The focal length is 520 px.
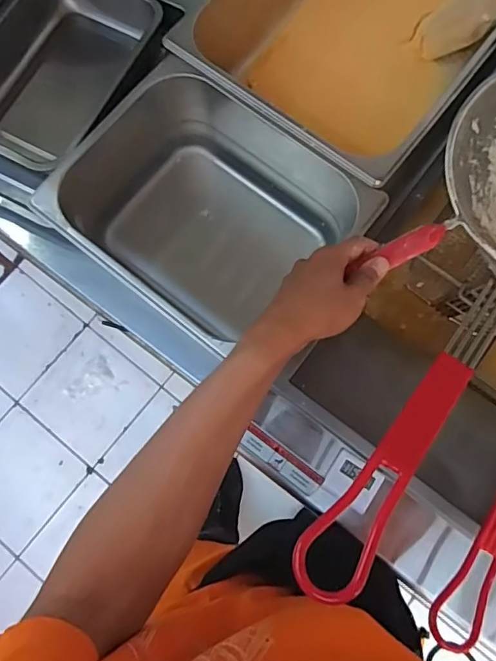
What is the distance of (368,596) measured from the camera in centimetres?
52.0

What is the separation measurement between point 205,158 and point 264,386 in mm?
426

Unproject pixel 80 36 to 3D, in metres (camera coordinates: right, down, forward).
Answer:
(-0.262, -0.459, 0.803)

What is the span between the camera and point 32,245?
1.59 meters

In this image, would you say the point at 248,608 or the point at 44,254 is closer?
the point at 248,608

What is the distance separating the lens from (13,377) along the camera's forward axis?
1541 millimetres

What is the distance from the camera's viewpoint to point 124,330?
5.183 feet

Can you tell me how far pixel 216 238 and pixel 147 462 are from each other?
1.353ft

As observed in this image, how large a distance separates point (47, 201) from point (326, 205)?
0.33 meters

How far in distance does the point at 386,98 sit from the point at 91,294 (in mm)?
1083

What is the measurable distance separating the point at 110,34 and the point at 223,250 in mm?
418

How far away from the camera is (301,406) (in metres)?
0.64

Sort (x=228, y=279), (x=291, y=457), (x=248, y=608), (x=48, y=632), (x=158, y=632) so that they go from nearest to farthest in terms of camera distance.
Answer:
(x=48, y=632), (x=158, y=632), (x=248, y=608), (x=291, y=457), (x=228, y=279)

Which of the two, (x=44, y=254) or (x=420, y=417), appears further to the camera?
(x=44, y=254)

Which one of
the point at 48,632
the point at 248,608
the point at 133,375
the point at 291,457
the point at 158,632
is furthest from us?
the point at 133,375

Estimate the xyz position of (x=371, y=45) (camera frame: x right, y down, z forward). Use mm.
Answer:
(189, -436, 788)

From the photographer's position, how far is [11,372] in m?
1.55

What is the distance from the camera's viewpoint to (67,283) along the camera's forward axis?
157.5cm

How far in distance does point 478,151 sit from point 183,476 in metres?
0.44

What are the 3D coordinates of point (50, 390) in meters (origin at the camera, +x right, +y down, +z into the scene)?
(-0.589, 0.180, 1.537)

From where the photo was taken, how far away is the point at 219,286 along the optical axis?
2.355ft

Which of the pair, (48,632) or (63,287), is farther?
(63,287)

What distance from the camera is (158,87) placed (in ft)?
2.02
